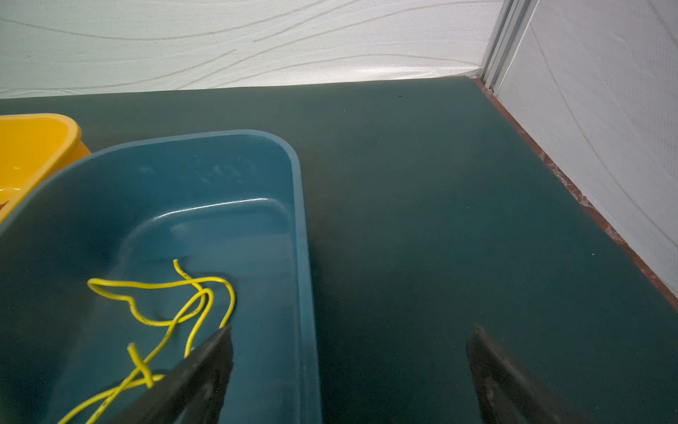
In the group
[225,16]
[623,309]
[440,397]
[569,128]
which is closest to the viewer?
[440,397]

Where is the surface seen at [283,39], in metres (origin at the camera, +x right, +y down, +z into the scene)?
(-0.098, -0.226, 0.348)

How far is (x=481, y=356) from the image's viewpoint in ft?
0.279

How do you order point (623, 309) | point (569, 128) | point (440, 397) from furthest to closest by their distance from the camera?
point (569, 128)
point (623, 309)
point (440, 397)

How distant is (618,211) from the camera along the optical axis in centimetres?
25.0

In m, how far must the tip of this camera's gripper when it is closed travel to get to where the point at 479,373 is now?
0.049

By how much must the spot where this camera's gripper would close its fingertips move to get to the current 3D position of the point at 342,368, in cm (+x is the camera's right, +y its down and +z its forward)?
(-0.4, 4.3, 5.0)

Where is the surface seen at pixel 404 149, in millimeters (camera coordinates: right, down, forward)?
(62, -59, 274)

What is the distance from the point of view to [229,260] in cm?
18.5

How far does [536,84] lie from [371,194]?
0.301m

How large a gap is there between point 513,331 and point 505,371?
0.110 meters

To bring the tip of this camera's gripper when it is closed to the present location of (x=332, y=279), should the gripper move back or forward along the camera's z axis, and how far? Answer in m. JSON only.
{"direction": "forward", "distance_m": 0.085}

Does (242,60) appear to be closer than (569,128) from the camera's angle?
No

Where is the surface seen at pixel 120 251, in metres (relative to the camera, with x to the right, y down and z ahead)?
(-0.178, 0.034, 0.183)

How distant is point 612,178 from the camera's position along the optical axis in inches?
9.89

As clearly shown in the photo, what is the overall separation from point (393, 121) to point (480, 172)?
0.399 feet

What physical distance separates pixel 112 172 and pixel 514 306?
302mm

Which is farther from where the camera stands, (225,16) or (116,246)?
(225,16)

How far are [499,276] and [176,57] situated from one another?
1.560 feet

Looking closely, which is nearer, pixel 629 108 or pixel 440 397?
pixel 440 397

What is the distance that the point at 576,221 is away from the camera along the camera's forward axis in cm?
21.2

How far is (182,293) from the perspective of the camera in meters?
0.169

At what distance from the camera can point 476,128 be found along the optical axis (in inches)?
11.80

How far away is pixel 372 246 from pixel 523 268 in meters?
0.117

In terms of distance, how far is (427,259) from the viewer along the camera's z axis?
0.623 feet

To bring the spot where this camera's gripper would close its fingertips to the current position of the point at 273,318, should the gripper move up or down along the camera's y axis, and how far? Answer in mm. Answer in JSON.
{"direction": "down", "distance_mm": 21}

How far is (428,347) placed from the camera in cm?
15.2
